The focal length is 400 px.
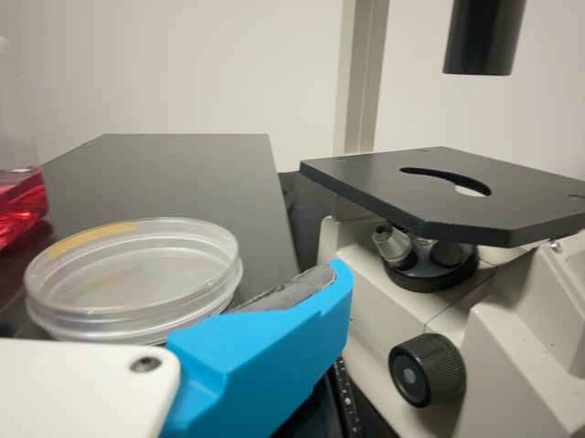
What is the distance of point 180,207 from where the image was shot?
0.313 meters

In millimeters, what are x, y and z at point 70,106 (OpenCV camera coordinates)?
(-534, -269, 968)

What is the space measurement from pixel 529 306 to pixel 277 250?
0.156 meters

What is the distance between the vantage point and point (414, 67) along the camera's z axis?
972mm

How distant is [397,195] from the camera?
0.891ft

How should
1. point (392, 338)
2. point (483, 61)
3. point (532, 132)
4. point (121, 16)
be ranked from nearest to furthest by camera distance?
point (483, 61) → point (392, 338) → point (121, 16) → point (532, 132)

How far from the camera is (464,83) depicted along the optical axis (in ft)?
3.245

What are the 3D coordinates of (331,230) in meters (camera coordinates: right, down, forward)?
(0.038, 0.012, 0.390)

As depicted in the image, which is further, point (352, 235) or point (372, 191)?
point (352, 235)

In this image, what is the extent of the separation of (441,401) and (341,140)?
0.847 ft

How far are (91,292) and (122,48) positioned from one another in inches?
35.36

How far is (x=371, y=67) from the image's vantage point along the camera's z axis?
0.394 meters

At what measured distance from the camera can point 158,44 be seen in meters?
0.929

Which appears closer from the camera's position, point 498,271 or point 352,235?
point 498,271

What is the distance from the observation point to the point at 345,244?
1.278 feet

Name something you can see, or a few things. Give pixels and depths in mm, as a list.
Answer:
- petri dish (132, 275): 210 mm

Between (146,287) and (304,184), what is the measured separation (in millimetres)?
664

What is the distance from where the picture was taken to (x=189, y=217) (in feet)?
0.962
